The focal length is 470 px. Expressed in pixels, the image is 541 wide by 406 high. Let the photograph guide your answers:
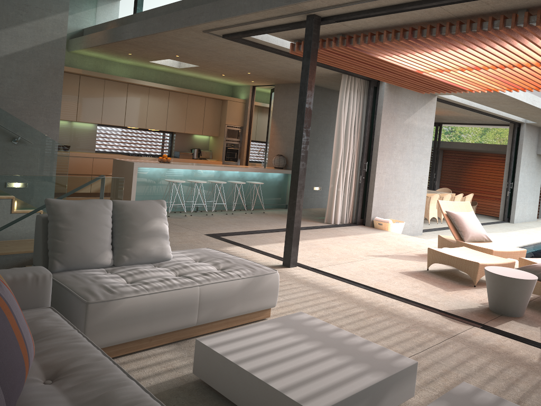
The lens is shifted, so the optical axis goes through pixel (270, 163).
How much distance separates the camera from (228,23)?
6.15 meters

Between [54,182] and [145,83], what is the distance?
6816 mm

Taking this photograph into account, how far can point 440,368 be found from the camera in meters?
3.16

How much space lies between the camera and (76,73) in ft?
30.5

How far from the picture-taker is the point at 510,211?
15.4 meters

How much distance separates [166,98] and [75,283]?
8376 millimetres

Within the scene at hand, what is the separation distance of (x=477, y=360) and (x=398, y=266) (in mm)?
2825

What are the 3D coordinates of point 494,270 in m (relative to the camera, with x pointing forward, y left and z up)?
(4.66, -2.24, -1.06)

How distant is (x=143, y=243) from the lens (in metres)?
3.58

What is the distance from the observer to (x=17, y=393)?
1520 millimetres

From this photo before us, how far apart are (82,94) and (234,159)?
4.16 meters

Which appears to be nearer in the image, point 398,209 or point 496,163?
point 398,209

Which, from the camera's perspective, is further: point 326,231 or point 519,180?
point 519,180

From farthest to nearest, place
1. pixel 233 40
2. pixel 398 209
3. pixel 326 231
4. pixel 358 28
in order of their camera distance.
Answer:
pixel 398 209 → pixel 326 231 → pixel 233 40 → pixel 358 28

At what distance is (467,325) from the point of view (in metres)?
4.07

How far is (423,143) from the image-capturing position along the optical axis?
10.6m

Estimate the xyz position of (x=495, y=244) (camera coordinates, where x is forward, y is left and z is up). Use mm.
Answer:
(7004, -3372, -1210)

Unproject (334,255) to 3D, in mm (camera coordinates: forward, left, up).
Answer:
(6443, -879, -1266)

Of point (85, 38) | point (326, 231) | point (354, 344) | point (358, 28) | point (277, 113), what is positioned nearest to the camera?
point (354, 344)

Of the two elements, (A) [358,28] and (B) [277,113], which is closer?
(A) [358,28]

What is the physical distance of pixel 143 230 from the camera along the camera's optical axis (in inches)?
142

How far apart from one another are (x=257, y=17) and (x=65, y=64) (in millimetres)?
5671

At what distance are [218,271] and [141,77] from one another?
8.29 meters
